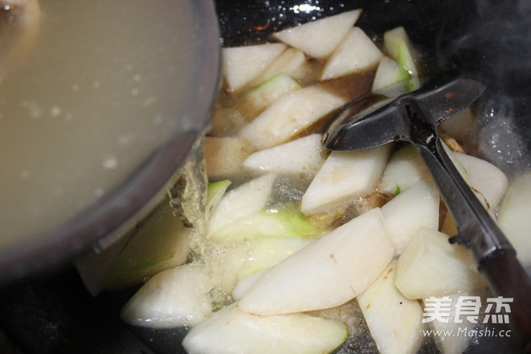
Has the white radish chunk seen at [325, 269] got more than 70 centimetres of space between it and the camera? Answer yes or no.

no

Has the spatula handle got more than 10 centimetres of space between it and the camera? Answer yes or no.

yes

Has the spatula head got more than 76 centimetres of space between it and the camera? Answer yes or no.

no

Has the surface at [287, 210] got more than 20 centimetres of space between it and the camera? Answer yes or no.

yes

